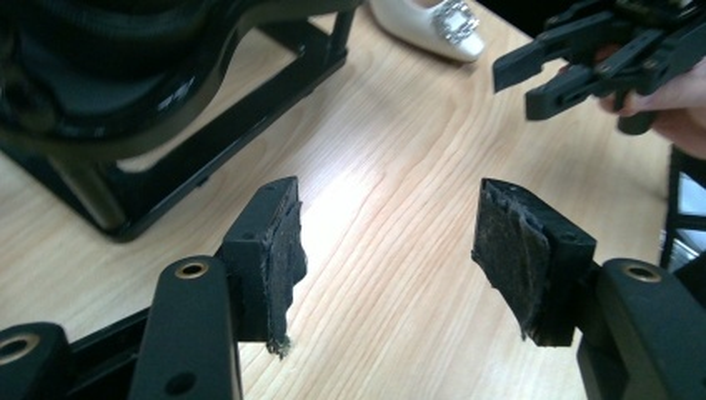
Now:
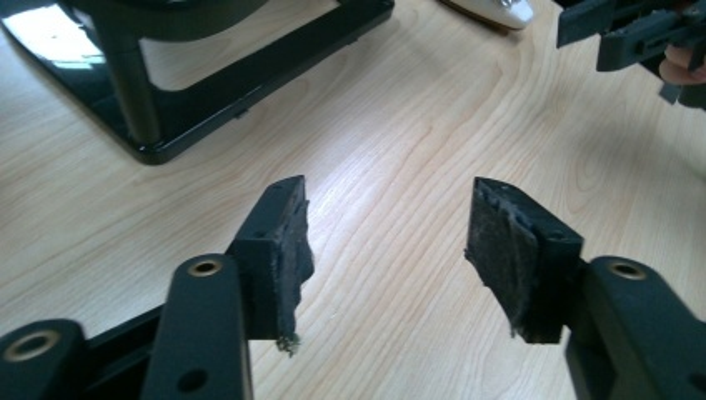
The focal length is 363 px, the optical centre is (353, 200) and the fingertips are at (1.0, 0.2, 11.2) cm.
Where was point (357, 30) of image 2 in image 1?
[312, 84]
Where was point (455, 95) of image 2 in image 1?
[408, 137]
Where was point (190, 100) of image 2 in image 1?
[152, 179]
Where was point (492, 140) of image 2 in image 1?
[444, 179]
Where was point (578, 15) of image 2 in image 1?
[509, 64]
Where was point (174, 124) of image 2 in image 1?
[138, 204]
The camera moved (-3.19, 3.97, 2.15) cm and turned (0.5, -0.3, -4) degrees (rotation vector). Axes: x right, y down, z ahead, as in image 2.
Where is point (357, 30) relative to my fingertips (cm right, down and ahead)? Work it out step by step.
Match in image 1: (312, 84)
Lens distortion: small
Corrected for the turn = (312, 84) rotated by (-0.5, 0.3, 4) degrees = (322, 85)
Parallax in y = 85 - 30 = 55 px
Pixels from centre = 85 - 200 = -115 px
Depth = (focal length * move down - pixels from centre * move ahead) / parallax = (363 * 3.97 - (-115) * 2.15) / 55 = (1441.11 - (-247.25)) / 55 = 1688.36 / 55 = 30.7 cm
Right of the camera = (x - centre x) * depth / focal length = (357 - 353) * 30.7 / 363 = 0.3 cm
Down from the camera = (y - centre y) * depth / focal length = (30 - 200) * 30.7 / 363 = -14.4 cm
Offset = (right, down, depth) - fingertips = (0.3, -14.4, 30.7) - (1.0, 0.2, 11.2) = (-0.7, -14.6, 19.5) cm
Between the fingers? no
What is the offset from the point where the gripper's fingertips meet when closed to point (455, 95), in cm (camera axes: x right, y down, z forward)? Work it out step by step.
Match in image 1: (408, 137)
Lens distortion: small
Corrected for the turn = (408, 137) rotated by (-0.5, 0.3, 4) degrees = (414, 144)
Parallax in y = 144 - 95 = 49 px
Pixels from centre = 144 - 200 = -56 px
Depth = (focal length * move down - pixels from centre * move ahead) / parallax = (363 * 3.97 - (-56) * 2.15) / 49 = (1441.11 - (-120.4)) / 49 = 1561.51 / 49 = 31.9 cm
Right of the camera = (x - centre x) * depth / focal length = (455 - 353) * 31.9 / 363 = 9.0 cm
Down from the camera = (y - centre y) * depth / focal length = (95 - 200) * 31.9 / 363 = -9.2 cm
Offset = (right, down, depth) - fingertips = (9.0, -9.2, 31.9) - (1.0, 0.2, 11.2) = (8.0, -9.4, 20.7) cm
Between the fingers? no
